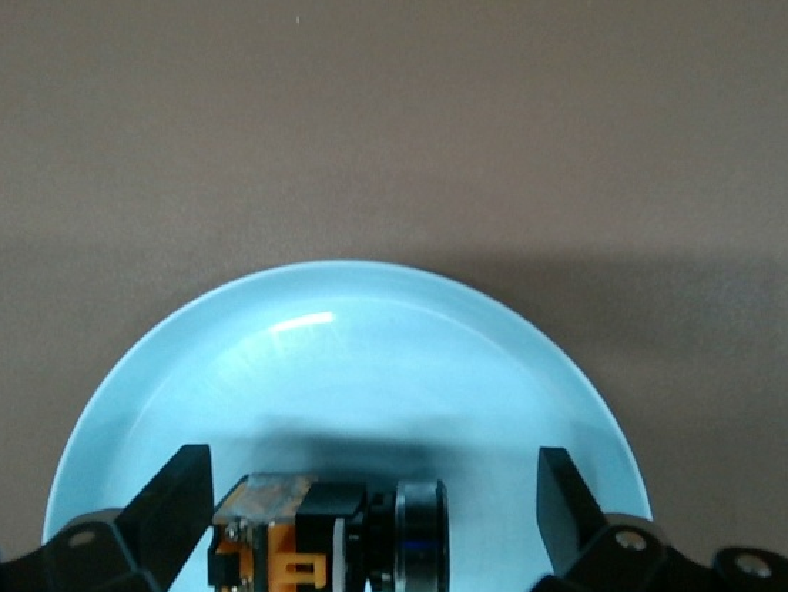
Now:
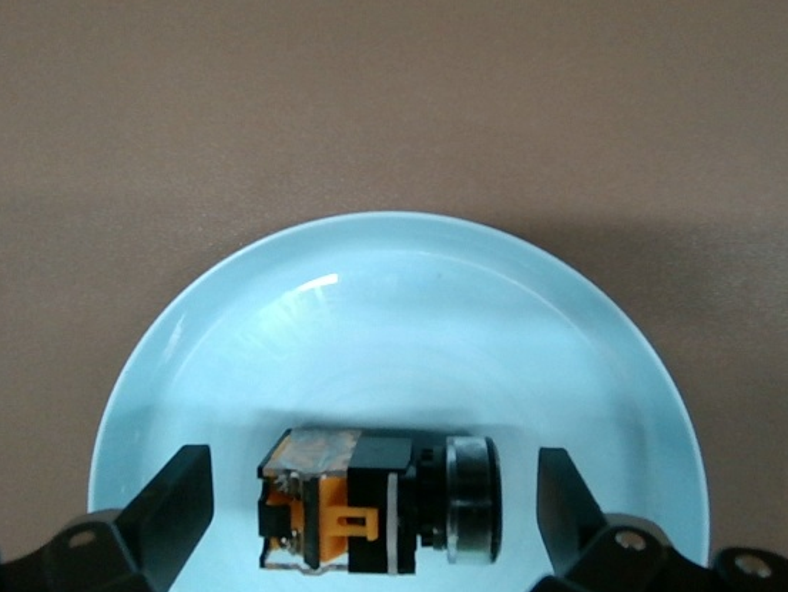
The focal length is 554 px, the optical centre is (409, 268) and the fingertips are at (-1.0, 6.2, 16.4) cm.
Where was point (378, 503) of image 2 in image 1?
[326, 550]
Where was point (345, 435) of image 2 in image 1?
[300, 481]
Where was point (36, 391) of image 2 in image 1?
out of view
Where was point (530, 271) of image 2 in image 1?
[478, 316]
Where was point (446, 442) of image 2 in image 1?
[396, 487]
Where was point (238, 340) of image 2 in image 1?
[197, 387]
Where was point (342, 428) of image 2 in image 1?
[298, 473]
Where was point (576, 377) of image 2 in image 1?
[526, 419]
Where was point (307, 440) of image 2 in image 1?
[262, 485]
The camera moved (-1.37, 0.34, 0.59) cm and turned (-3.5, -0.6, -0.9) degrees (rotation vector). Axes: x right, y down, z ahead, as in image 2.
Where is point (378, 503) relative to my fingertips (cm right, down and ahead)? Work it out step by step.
Match in image 1: (326, 550)
Lens distortion: small
Without the rotation = (326, 550) rotated by (3.5, 0.6, 0.9) degrees = (330, 507)
Shift in x = 330 - 378 = -48 px
Pixels from centre = 330 - 409 = -79 px
Depth = (focal length * move right - pixels from centre * move ahead) / shift = (554 * (-1.37) - (-79) * 0.59) / (-48) = (-758.98 - (-46.61)) / (-48) = -712.37 / (-48) = 14.8 cm
Right of the camera = (x - centre x) * depth / focal length = (378 - 409) * 14.8 / 554 = -0.8 cm
Down from the camera = (y - centre y) * depth / focal length = (503 - 268) * 14.8 / 554 = 6.3 cm
From the fingertips = (right, down, depth) - fingertips = (-0.8, 6.3, 14.8) - (-1.0, 6.2, 16.4) = (0.2, 0.1, -1.6) cm
Between the fingers? yes
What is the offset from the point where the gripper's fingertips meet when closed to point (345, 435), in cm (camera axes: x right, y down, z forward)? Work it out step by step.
Match in image 1: (300, 481)
Lens distortion: small
Without the rotation = (300, 481) rotated by (3.5, 0.6, 0.9) degrees = (305, 441)
Shift in x = 305 - 345 = -40 px
Pixels from centre = 305 - 409 = -104 px
Depth = (focal length * move right - pixels from centre * move ahead) / shift = (554 * (-1.37) - (-104) * 0.59) / (-40) = (-758.98 - (-61.36)) / (-40) = -697.62 / (-40) = 17.4 cm
Right of the camera = (x - centre x) * depth / focal length = (345 - 409) * 17.4 / 554 = -2.0 cm
Down from the camera = (y - centre y) * depth / focal length = (435 - 268) * 17.4 / 554 = 5.2 cm
From the fingertips = (right, down, depth) - fingertips = (-2.0, 5.2, 17.4) - (-1.0, 6.2, 16.4) = (-1.0, -1.0, 1.0) cm
Between the fingers? maybe
